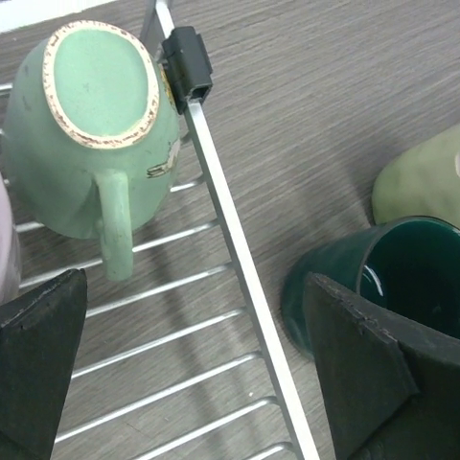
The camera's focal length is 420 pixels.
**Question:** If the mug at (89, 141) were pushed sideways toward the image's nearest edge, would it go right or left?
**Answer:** left

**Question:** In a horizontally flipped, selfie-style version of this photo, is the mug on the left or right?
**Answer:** right

